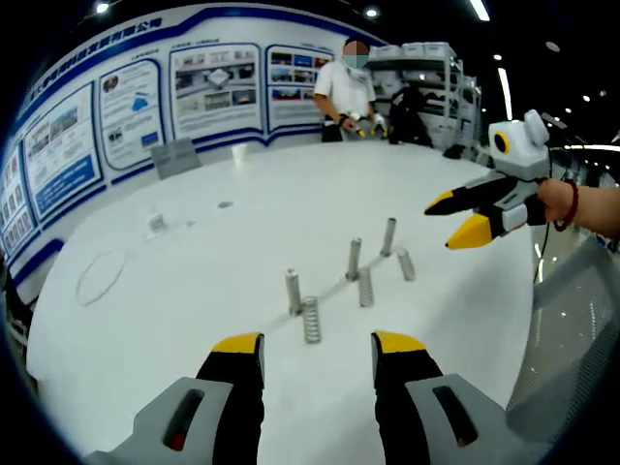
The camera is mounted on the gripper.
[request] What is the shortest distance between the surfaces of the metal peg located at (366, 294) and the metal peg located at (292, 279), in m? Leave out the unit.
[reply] 0.065
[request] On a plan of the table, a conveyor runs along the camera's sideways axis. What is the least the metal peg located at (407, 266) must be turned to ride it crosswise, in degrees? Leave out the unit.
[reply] 6
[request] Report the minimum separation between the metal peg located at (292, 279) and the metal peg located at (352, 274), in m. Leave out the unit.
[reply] 0.071
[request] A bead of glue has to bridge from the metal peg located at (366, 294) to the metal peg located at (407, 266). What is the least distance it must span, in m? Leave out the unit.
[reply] 0.046
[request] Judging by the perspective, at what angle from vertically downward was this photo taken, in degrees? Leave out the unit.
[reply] 57
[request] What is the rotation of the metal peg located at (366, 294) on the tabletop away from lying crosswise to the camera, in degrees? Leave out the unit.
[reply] 81
